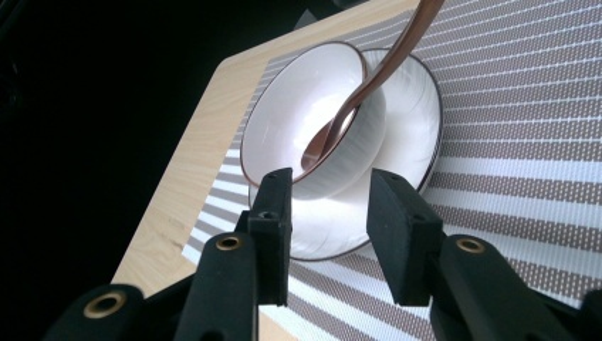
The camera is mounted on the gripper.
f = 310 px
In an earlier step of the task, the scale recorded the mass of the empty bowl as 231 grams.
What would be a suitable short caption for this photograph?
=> Robot gripper facing tableware on a placemat
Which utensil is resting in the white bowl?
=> A brown spoon
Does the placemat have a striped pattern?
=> Yes, the placemat has a striped pattern.
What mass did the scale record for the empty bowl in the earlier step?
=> 231 grams
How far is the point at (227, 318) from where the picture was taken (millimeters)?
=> 50
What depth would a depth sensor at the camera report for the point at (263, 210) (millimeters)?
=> 77
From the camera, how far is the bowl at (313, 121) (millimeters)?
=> 255
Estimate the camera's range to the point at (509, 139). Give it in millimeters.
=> 185
